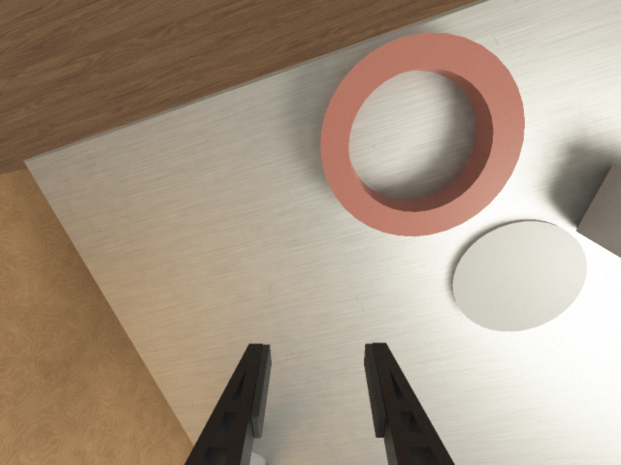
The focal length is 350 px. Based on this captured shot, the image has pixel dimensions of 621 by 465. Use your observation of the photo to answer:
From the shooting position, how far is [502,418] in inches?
11.27

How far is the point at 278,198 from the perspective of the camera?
0.230 m

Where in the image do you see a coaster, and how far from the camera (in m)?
(519, 275), 0.233 m

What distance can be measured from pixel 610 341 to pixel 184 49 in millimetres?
848

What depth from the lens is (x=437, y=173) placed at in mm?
216

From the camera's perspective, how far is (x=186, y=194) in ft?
0.768

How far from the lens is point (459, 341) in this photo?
0.261m

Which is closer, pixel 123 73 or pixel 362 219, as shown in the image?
pixel 362 219

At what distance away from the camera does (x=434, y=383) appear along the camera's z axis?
10.95 inches

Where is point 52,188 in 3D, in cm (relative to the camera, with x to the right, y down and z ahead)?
(-17.9, -3.1, 24.0)

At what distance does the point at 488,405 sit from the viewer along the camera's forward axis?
28.2 centimetres

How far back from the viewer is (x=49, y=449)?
405 mm

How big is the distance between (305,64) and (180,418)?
1.033ft

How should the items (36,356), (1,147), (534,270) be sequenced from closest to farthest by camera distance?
(534,270)
(36,356)
(1,147)

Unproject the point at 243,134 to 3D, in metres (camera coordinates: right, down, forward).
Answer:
(-0.042, -0.061, 0.216)

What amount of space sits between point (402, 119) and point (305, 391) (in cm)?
22.8

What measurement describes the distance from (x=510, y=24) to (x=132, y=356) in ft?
2.066
